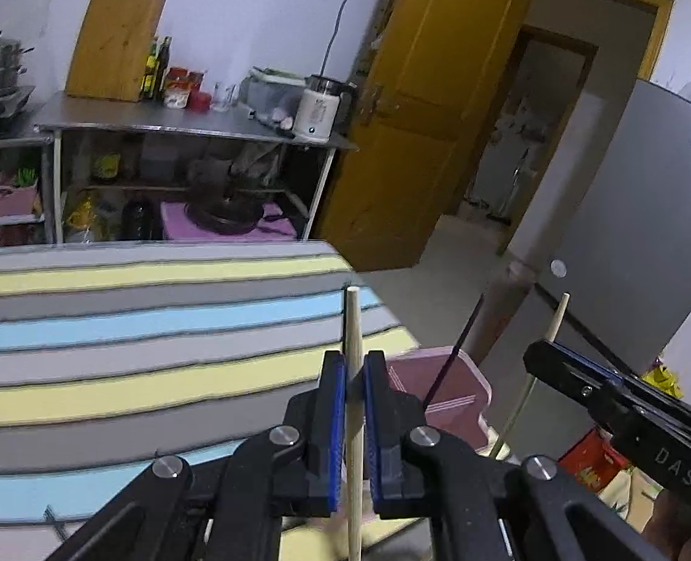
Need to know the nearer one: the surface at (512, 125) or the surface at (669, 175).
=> surface at (669, 175)
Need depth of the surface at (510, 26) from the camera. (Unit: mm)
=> 1499
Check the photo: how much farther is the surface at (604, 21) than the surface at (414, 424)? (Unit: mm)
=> 1778
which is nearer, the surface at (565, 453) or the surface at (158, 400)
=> surface at (158, 400)
